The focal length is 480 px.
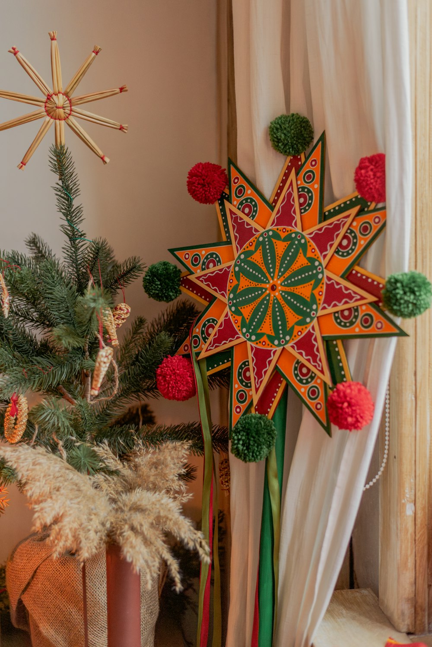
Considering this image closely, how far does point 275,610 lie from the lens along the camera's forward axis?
860 mm

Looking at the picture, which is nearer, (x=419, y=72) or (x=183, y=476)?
(x=419, y=72)

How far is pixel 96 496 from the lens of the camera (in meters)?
0.73

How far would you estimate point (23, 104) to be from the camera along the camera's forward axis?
1.20 meters

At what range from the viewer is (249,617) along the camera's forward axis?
35.8 inches

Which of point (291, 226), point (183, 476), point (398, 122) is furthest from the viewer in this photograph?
point (183, 476)

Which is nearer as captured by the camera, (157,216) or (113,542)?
(113,542)

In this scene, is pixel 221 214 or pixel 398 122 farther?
pixel 221 214

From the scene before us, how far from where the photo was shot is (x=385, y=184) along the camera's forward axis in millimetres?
708

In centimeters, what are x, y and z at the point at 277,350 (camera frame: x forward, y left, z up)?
(85, -11, -5)

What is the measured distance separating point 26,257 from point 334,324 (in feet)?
2.15

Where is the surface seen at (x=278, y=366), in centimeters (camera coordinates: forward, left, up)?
(85, -11, -8)

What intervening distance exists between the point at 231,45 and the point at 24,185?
61 centimetres

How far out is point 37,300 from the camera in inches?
37.1

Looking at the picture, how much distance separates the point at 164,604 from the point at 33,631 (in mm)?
326

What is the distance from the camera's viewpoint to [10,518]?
48.4 inches

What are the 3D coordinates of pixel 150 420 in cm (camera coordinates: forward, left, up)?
(127, 17, -26)

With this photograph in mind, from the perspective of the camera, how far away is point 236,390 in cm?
91

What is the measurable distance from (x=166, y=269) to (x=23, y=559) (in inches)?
26.8

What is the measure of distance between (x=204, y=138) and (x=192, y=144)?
4cm

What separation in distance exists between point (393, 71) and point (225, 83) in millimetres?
634

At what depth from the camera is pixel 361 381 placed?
0.77 meters

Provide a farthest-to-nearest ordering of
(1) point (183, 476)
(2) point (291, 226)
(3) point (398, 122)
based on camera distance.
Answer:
(1) point (183, 476), (2) point (291, 226), (3) point (398, 122)
